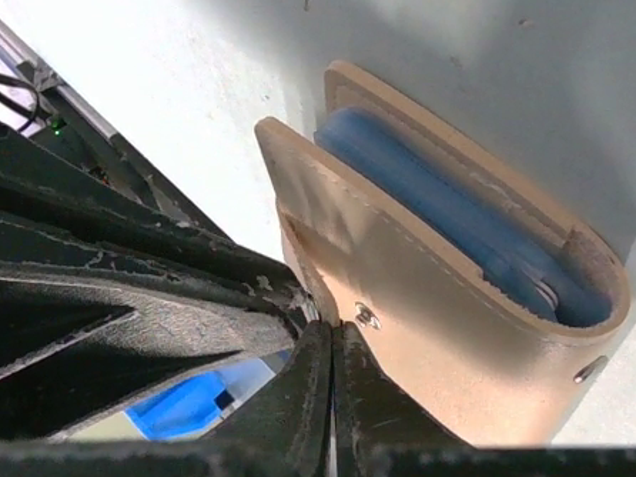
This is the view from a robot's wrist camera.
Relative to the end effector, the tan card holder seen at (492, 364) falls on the right.
